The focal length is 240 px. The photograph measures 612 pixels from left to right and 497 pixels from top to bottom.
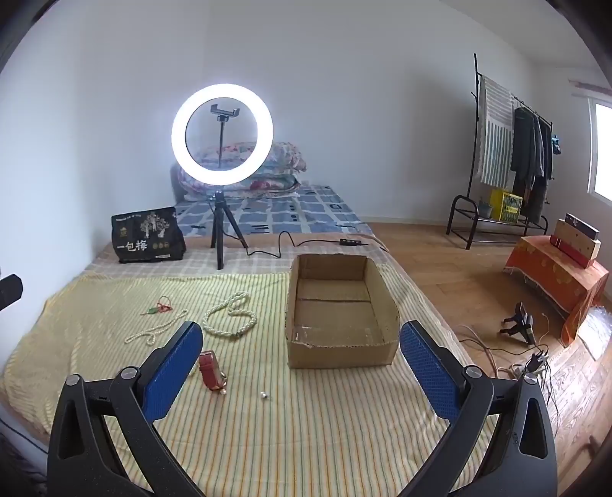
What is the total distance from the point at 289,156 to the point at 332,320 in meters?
1.036

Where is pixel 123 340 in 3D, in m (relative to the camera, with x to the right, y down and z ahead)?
(-0.334, 0.161, 0.327)

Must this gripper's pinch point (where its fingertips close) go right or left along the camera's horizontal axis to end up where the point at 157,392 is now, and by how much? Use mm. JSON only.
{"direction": "left", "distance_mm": 50}

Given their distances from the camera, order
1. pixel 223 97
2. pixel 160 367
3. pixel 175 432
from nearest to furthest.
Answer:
pixel 160 367 → pixel 175 432 → pixel 223 97

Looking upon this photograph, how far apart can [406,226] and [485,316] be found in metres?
1.197

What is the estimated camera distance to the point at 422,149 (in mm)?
1683

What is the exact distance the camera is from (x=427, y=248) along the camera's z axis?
1.529 metres

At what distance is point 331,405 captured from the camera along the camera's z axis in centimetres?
26.6

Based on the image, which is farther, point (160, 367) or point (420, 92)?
point (420, 92)

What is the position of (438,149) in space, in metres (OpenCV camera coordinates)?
(1.216, -0.928, 1.675)

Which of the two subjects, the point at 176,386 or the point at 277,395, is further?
the point at 277,395

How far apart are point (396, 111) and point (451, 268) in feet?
4.206

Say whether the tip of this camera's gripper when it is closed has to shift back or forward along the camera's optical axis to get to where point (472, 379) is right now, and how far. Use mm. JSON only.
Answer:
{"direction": "back", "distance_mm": 74}

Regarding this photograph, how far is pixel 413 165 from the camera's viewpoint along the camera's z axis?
5.740 ft

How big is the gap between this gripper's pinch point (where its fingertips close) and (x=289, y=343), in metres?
0.189

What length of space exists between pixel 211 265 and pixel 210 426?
17.24 inches

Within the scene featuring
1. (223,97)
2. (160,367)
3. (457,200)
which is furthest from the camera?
(457,200)

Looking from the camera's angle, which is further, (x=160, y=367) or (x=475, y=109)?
(x=475, y=109)

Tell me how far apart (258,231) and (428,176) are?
1.703 metres

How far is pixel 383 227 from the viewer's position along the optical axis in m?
1.882

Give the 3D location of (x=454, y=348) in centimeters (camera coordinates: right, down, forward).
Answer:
(28.4, 17.5, 34.4)

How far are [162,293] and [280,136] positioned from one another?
1.520 metres

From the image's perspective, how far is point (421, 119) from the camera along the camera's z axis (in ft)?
5.118

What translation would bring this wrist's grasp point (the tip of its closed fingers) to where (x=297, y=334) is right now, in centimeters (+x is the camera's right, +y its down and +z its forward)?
(-0.7, 9.8, 25.0)

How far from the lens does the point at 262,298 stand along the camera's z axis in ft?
1.558

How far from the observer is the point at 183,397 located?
0.258 m

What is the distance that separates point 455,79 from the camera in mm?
1345
